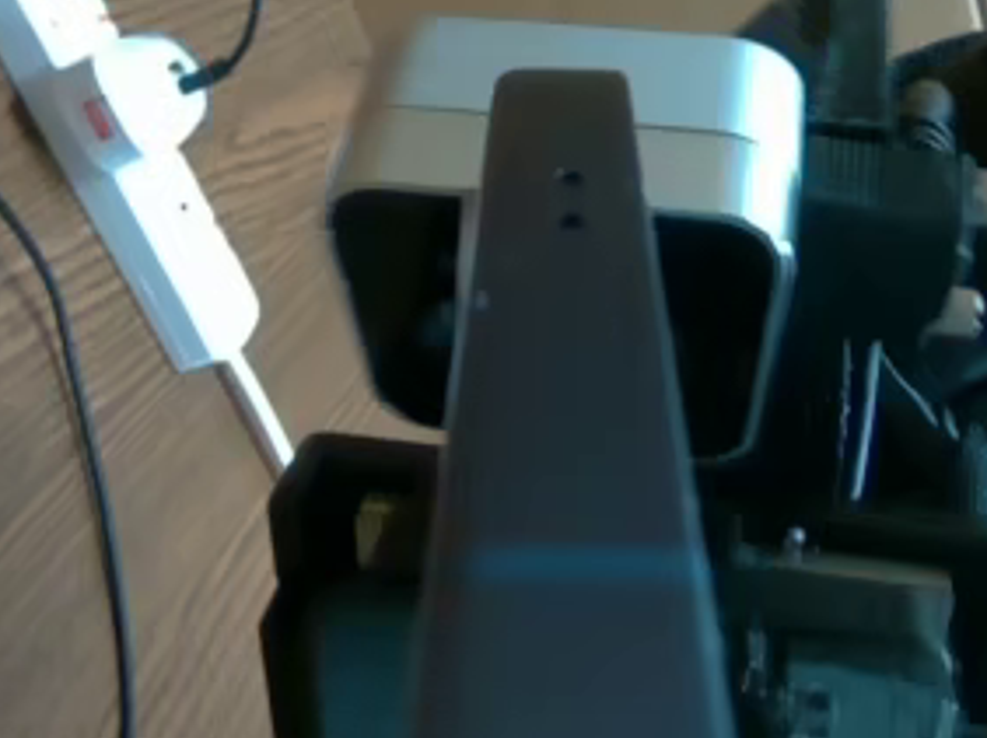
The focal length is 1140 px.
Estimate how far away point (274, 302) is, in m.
0.650
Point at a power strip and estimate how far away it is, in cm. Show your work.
Position in the image: (96, 78)
Opposite edges: (71, 179), (205, 103)
Apparent size = sqrt((205 - 71)**2 + (179 - 103)**2) = 154 px
Physical size ~ 6.8 cm
Depth = focal length * physical size / apparent size = 1140 * 6.8 / 154 = 50.3 cm
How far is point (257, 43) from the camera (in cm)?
71.6
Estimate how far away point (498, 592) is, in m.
0.066
